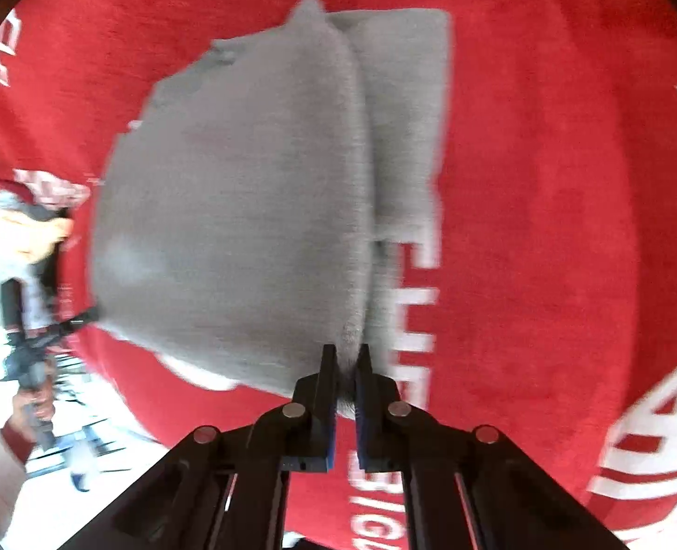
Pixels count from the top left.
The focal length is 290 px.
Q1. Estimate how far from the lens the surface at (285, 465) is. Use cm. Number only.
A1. 6.3

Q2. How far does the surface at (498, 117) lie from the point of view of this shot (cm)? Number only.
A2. 10.4

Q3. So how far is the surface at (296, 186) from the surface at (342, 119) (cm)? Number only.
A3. 4.3

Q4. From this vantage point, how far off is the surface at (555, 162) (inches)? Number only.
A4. 3.8

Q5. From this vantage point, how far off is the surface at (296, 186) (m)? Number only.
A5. 0.144

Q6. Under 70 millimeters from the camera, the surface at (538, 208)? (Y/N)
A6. N

